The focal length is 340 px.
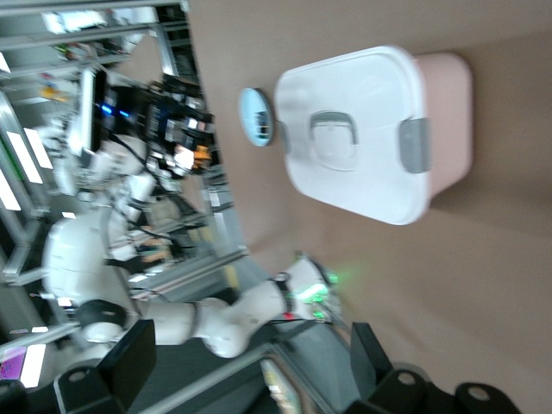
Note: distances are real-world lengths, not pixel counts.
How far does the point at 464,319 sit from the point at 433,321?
0.083 metres

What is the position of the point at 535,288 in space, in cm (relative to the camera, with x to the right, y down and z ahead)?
(37.2, 11.6, 47.9)

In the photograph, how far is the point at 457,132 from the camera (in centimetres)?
45.4

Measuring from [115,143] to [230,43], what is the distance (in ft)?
2.536

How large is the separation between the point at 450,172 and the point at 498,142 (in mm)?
75

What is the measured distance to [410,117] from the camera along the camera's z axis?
0.392 metres

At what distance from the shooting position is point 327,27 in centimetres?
67.1

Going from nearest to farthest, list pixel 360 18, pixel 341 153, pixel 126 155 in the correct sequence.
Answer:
1. pixel 126 155
2. pixel 341 153
3. pixel 360 18

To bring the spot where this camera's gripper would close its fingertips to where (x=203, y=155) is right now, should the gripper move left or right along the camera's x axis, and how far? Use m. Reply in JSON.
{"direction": "left", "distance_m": 0.092}

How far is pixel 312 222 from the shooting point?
0.995 metres

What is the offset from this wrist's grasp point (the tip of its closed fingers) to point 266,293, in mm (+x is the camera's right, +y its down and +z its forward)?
(-26, 199, 850)

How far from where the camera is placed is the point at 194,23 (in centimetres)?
129.6

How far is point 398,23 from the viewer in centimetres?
53.1

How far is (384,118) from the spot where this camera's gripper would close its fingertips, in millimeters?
345

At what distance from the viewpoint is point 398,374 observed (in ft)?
0.350

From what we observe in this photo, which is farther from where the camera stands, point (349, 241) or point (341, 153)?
point (349, 241)

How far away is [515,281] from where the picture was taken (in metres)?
0.502

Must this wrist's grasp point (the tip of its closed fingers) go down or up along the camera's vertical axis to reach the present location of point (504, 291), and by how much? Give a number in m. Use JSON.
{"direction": "down", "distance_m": 0.073}

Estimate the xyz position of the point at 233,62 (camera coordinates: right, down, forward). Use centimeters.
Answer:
(-15.0, -48.6, 110.7)

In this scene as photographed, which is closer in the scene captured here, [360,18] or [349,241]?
[360,18]

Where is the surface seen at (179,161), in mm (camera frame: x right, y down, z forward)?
(-136, -65, 462)

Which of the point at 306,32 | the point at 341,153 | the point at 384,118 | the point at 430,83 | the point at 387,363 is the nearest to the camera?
the point at 387,363

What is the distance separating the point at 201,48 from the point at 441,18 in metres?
1.069

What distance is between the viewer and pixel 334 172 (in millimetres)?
557

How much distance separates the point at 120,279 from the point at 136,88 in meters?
0.498

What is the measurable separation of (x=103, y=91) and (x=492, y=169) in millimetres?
540

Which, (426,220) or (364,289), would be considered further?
(364,289)
